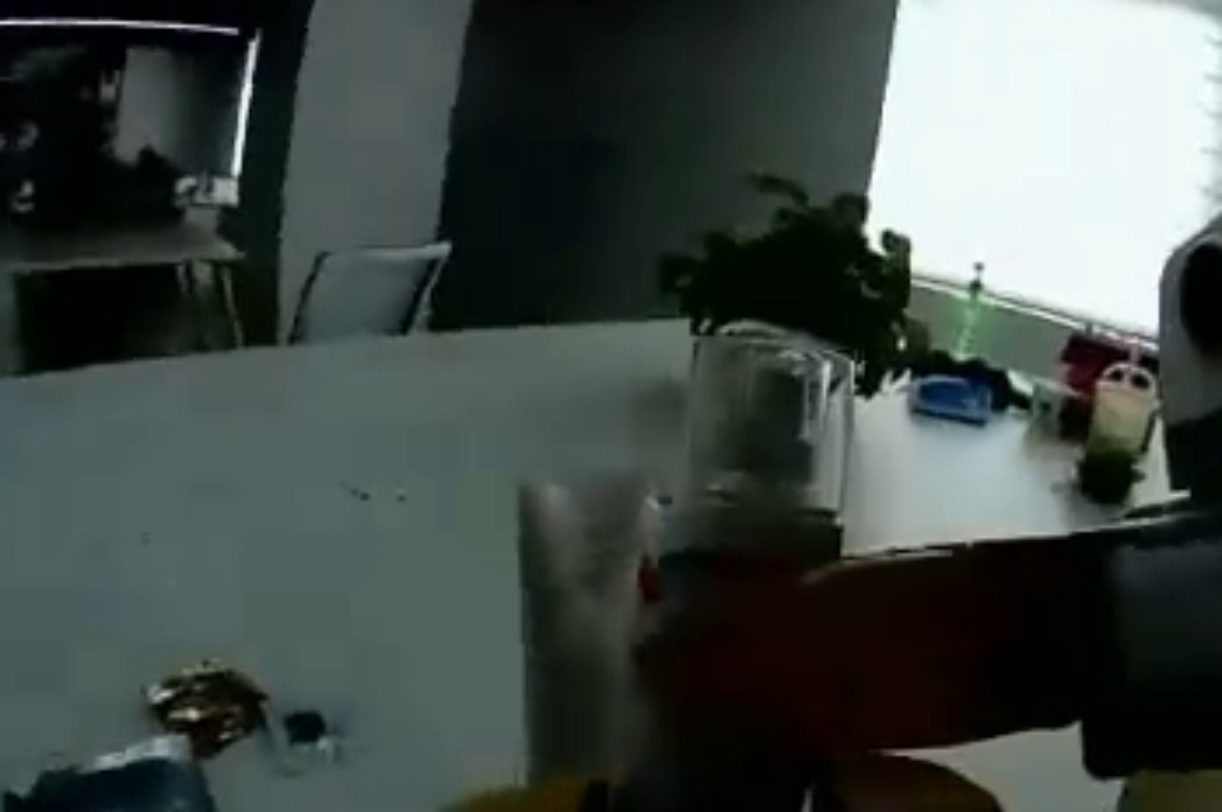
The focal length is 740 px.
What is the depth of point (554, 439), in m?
0.831
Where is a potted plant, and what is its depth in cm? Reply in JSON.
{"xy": [807, 278], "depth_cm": 97.9}
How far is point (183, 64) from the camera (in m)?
3.027
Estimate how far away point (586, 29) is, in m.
3.081
